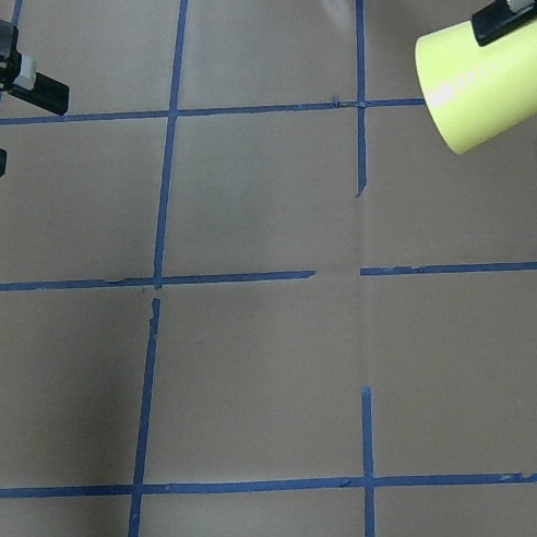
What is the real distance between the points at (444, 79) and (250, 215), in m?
0.510
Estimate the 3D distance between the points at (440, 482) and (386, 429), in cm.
7.7
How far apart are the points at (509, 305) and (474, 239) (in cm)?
9.0
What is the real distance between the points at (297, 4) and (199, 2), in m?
0.141
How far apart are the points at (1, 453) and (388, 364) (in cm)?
42.6
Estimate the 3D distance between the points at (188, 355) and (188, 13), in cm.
50.1
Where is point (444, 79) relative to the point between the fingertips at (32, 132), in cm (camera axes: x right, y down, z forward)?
27.5, -1.5, -8.1
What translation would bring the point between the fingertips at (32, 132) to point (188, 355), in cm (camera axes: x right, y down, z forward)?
3.9, 18.4, 32.9
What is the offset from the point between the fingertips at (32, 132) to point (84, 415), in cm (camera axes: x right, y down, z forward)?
-6.9, 24.8, 30.5
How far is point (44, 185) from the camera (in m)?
0.957
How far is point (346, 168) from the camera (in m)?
0.945
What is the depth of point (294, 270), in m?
0.893
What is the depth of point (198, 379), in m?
0.840
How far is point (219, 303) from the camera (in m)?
0.874
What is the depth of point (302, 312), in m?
0.866
